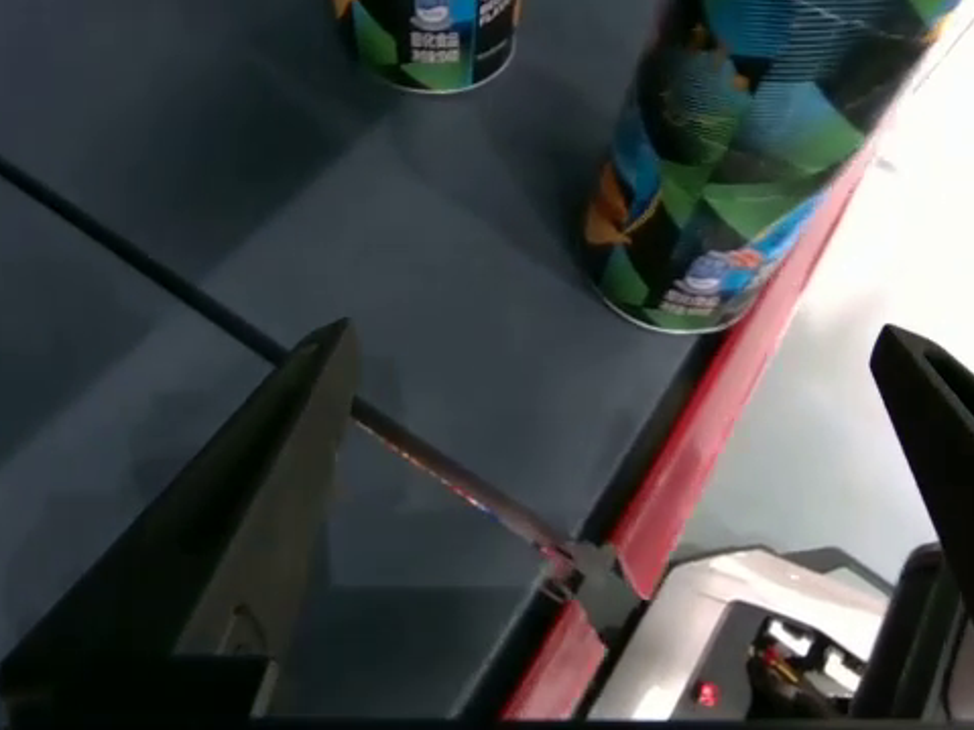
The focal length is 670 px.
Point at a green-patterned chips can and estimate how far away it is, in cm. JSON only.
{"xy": [434, 41], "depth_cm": 23.0}
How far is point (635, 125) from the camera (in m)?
0.167
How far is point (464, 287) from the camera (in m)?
0.220
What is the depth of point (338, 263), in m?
0.216
